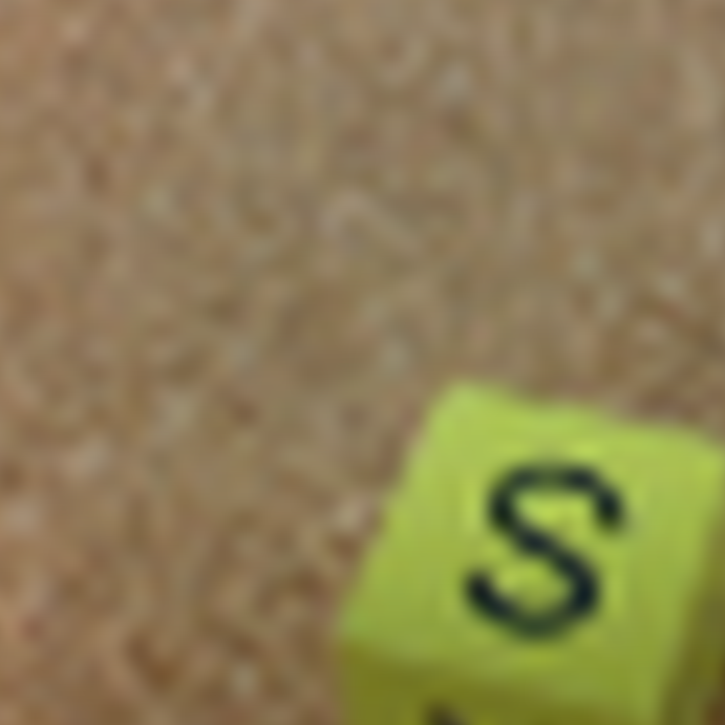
**Question:** How much more distant than the yellow block seen at 543,607 is the surface at 245,159? (Unit: inches) Just the number.
**Answer:** 3.6

**Question:** The surface at 629,671 is it farther from camera than the surface at 74,565? Write 1 for yes and 0 for no.
**Answer:** 0

**Question:** depth of the surface at 309,650
(Unit: inches) Just the number.
**Answer:** 10.4

**Question:** When you look at this photo, can you tell me which of the two, the surface at 565,415 or the surface at 330,394, is positioned farther away from the camera that took it?
**Answer:** surface at 330,394

**Question:** Please compute the straight-line distance between the surface at 74,565 and the yellow block seen at 543,607. (Unit: inches) Just the number.
**Answer:** 2.8

**Question:** In this picture, how far from the camera is the surface at 629,394? (Unit: inches) Just the number.
**Answer:** 11.1

